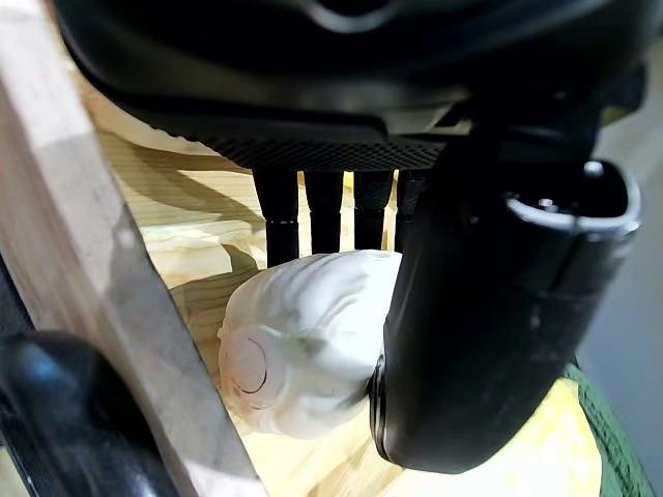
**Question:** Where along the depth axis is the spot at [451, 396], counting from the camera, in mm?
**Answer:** 59 millimeters

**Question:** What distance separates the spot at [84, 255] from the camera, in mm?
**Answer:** 70 millimeters

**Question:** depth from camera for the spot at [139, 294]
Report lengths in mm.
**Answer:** 75 millimeters

